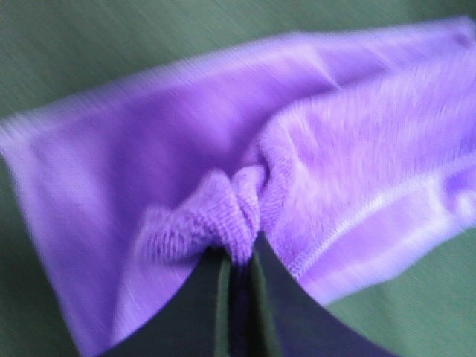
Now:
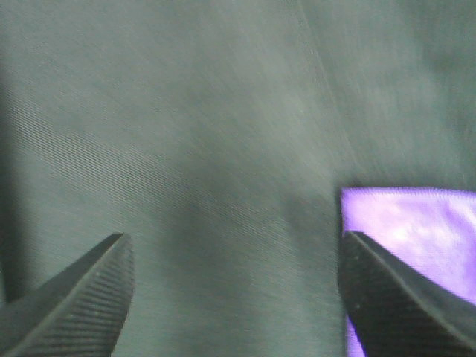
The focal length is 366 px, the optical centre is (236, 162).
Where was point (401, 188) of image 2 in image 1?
[346, 32]
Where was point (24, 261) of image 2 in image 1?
out of view
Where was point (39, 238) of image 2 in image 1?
out of view
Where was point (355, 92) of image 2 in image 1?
out of view
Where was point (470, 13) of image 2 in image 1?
out of view
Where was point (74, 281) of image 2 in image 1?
on the gripper
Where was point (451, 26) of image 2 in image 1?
out of view
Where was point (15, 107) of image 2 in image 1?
out of view
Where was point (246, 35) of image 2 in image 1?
out of view
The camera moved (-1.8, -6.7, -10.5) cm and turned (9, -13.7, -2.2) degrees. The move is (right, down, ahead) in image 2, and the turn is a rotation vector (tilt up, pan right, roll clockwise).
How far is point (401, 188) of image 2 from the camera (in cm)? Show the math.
Same point in image 1: (346, 32)
Lens distortion: small
Corrected for the turn = (346, 32) rotated by (-9, 13.7, 2.2) degrees = (448, 90)
Parallax in y = 90 - 188 = -98 px
Pixels from centre = 90 - 162 = -72 px
Depth = (focal length × move down - pixels from centre × move ahead) / parallax = (366 × (-6.7) - (-72) × (-10.5)) / (-98) = (-2452.2 - 756) / (-98) = -3208.2 / (-98) = 32.7 cm
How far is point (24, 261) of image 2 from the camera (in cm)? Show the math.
Same point in image 1: out of view, so can't triangulate
Estimated depth ≈ 29.0 cm
